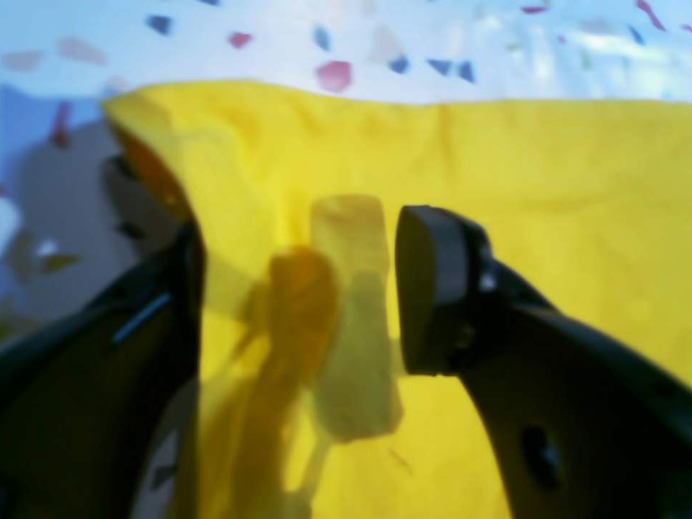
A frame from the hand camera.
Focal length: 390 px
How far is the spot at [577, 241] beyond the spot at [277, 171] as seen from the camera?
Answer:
1.1 inches
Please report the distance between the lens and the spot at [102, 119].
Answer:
4.6 inches
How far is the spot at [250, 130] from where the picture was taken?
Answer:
5.0 inches
